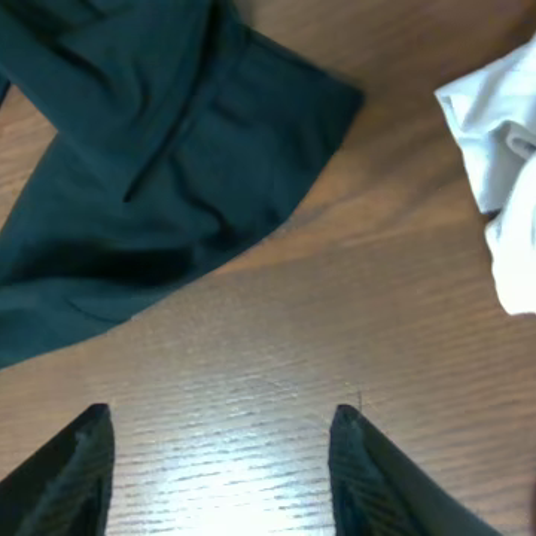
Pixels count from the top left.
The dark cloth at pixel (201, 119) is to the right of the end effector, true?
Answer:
no
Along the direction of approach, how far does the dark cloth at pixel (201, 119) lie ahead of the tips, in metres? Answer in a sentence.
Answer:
Counting only the direction the gripper points, the dark cloth at pixel (201, 119) is ahead of the jaw tips by 0.201 m.
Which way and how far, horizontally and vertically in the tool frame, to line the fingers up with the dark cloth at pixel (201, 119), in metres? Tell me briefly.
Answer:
You'd move 0.012 m left and 0.034 m up.
